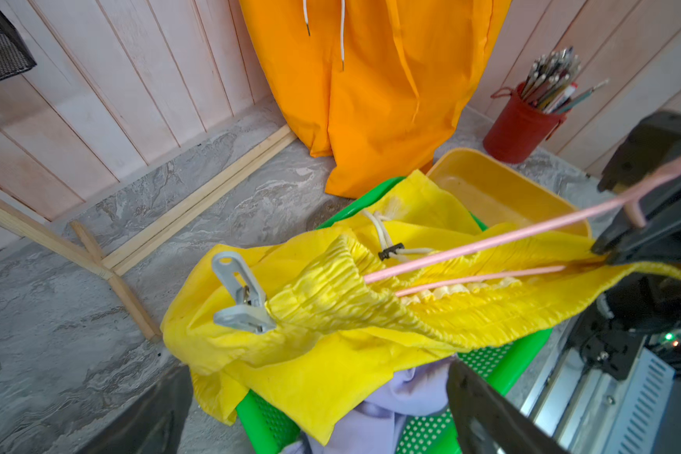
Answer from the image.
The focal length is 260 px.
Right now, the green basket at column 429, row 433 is 10.2 inches from the gripper tips.
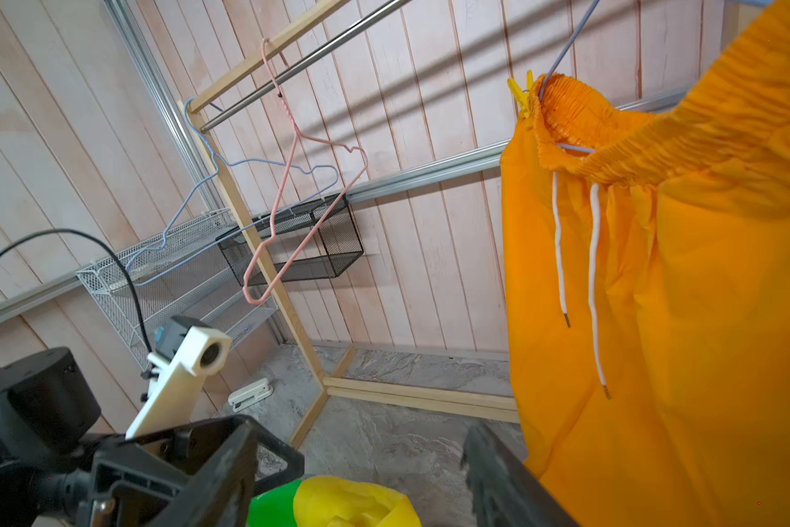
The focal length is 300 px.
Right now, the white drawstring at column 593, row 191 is 11.1 inches from the gripper tips.
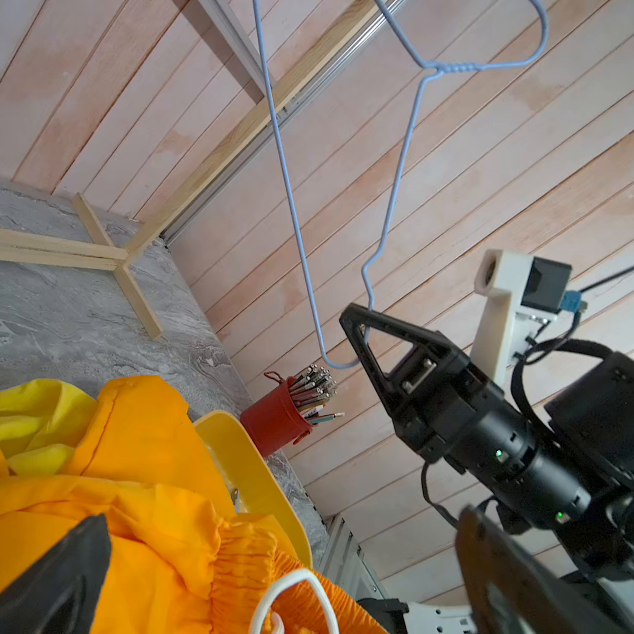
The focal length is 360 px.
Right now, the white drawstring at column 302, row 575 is 5.1 inches from the gripper tips.
